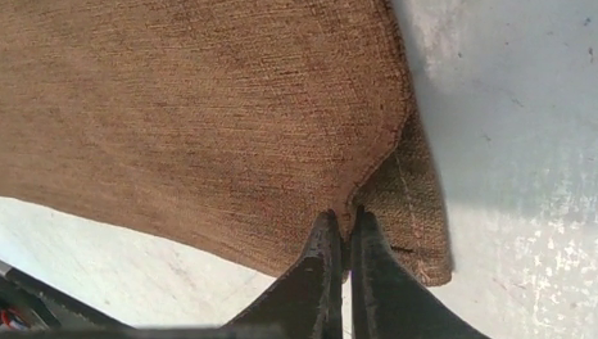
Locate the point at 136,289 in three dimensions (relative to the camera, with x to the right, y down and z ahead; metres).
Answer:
(-0.093, 0.069, 0.331)

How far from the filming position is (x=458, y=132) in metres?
0.12

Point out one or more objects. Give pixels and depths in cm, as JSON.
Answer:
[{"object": "napkin", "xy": [100, 28], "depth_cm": 17.1}]

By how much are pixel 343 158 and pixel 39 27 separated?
0.12 metres

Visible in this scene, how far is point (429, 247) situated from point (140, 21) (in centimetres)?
10.2

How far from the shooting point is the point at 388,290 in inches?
3.52

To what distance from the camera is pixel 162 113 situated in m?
0.18

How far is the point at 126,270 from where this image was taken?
12.48 inches

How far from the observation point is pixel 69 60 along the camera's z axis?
0.20m

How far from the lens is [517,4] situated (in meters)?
0.10

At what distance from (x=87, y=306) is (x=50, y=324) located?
0.302ft

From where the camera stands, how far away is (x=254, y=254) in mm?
205

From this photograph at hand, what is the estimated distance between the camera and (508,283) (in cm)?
14.4

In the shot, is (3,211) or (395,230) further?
(3,211)

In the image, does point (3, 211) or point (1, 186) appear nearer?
point (1, 186)

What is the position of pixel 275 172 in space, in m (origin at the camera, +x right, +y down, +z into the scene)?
(-0.007, 0.001, 0.167)

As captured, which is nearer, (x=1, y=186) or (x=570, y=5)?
(x=570, y=5)
